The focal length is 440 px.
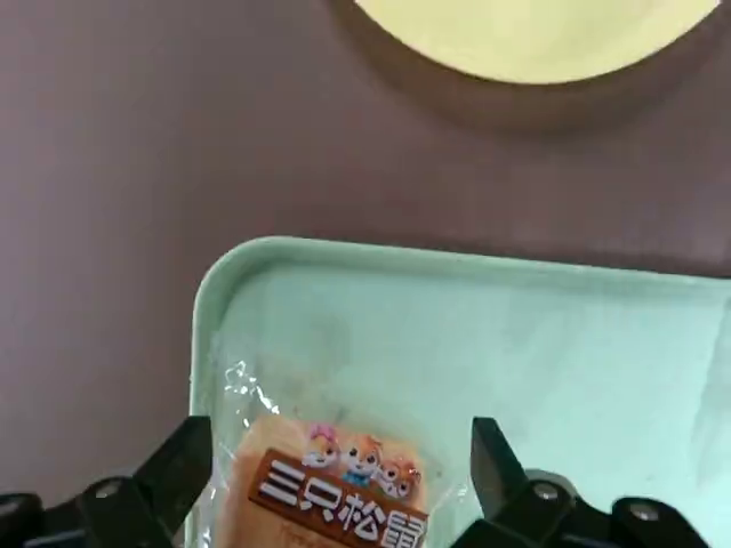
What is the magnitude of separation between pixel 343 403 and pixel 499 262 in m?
0.090

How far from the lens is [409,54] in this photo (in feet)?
0.580

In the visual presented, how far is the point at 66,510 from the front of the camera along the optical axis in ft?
0.316

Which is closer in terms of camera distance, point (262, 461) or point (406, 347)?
point (262, 461)

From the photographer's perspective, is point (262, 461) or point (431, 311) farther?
point (431, 311)

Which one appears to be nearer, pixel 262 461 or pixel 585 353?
pixel 262 461

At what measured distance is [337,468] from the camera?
5.73 inches

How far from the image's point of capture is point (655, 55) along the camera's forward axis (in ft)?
0.589

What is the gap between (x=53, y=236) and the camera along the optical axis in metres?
0.182

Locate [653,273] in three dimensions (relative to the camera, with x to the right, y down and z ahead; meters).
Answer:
(0.124, -0.003, 0.190)

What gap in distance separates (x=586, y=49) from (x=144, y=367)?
223 millimetres

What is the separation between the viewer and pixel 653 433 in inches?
7.86

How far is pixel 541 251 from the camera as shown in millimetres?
189

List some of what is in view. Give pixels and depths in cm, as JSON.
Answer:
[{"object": "pack", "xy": [337, 490], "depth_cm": 14.5}]

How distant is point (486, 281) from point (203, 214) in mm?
121

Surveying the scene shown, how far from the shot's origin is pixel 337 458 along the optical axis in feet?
0.479

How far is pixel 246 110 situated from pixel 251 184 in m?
0.029

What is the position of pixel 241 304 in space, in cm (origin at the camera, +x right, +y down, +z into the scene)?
(-5.3, 1.0, 18.7)
